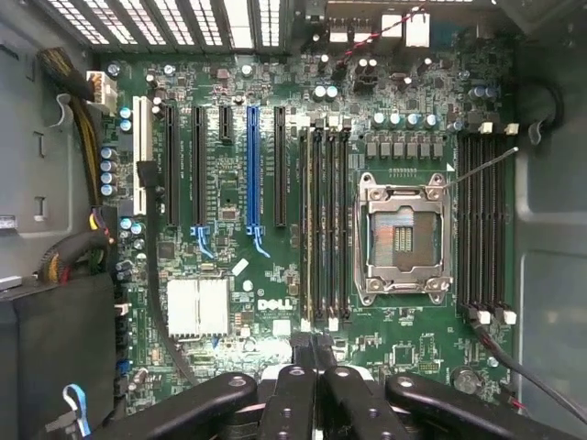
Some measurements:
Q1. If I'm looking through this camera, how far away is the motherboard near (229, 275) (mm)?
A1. about 280 millimetres

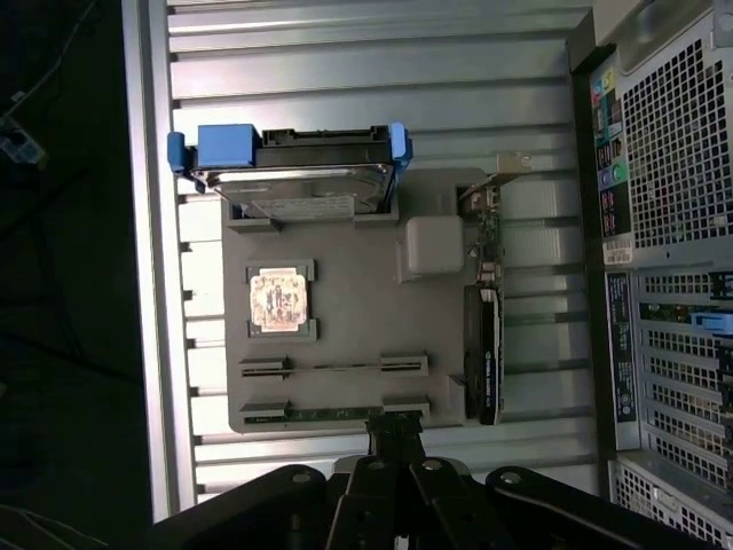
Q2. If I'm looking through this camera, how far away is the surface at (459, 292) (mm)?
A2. about 363 millimetres

